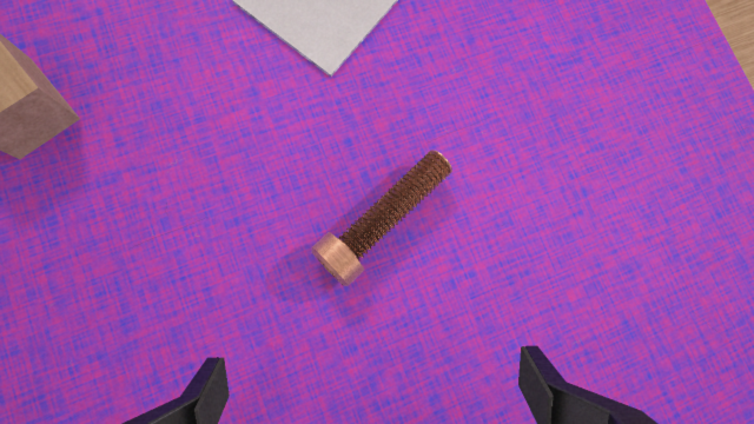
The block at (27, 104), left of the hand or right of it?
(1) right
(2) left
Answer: 2
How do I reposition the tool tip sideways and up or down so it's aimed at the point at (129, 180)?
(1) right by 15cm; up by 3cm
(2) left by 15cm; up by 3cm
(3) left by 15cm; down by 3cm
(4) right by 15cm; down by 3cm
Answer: 2
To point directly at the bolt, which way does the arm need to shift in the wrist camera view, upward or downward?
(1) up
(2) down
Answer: 1
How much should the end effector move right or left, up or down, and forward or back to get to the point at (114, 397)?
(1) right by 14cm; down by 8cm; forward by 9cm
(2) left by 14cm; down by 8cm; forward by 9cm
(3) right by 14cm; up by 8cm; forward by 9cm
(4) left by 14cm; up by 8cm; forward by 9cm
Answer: 2
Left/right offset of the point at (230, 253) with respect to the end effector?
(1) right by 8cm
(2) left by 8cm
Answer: 2
